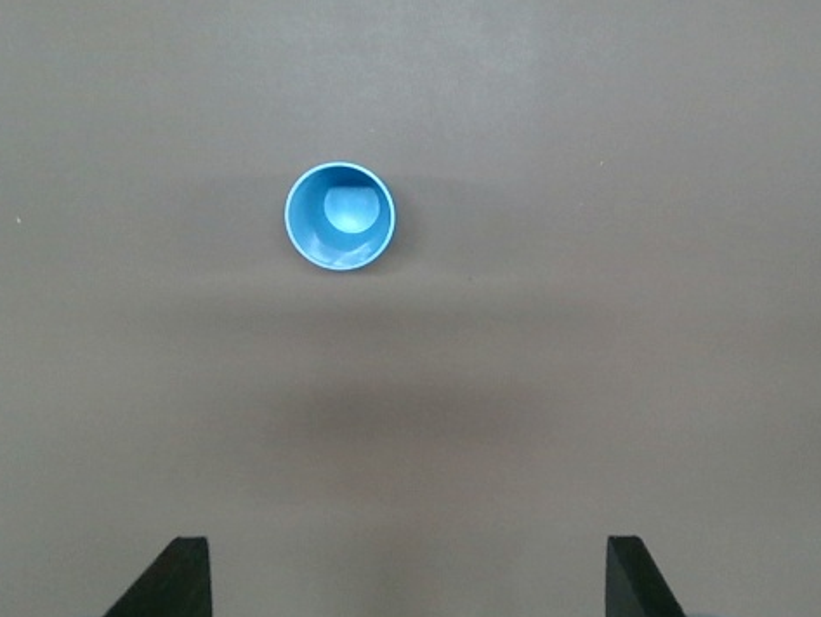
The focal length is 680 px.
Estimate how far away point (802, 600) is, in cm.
71.8
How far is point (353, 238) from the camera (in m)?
0.580
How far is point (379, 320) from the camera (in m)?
0.618
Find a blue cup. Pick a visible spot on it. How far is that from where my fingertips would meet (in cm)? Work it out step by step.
Where the fingertips would meet: pixel (411, 550), depth: about 16.4 cm
Blue cup: pixel (337, 205), depth: about 58.3 cm
Ahead = object depth - fingertip depth = 58.3 - 16.4 = 41.9 cm
Right of the fingertips: about -9.0 cm
Down from the fingertips: about -14.0 cm
Distance = sqrt(ahead^2 + right^2 + down^2) = sqrt(41.9^2 + (-9.0)^2 + (-14.0)^2) = 45.1 cm
